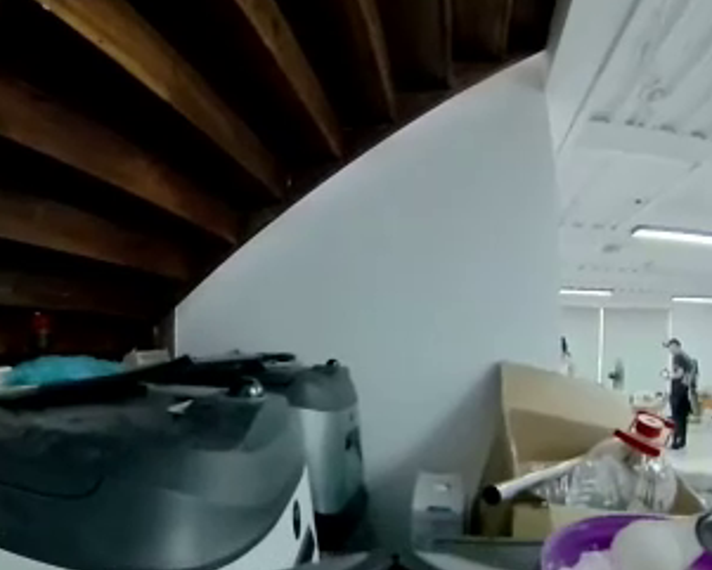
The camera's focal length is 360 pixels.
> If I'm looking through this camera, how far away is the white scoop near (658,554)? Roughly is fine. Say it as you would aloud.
Twelve centimetres.
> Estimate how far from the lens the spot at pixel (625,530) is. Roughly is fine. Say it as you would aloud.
Fourteen centimetres.
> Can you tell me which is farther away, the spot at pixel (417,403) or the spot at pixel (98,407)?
The spot at pixel (417,403).
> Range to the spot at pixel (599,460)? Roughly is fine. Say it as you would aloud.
Sixty-five centimetres.
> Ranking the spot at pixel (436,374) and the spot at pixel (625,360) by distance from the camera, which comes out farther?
The spot at pixel (625,360).
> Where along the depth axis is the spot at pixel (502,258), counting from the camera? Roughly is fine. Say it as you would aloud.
One hundred thirty-eight centimetres.
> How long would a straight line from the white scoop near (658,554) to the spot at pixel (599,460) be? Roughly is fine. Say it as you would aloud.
Seventy-one centimetres.
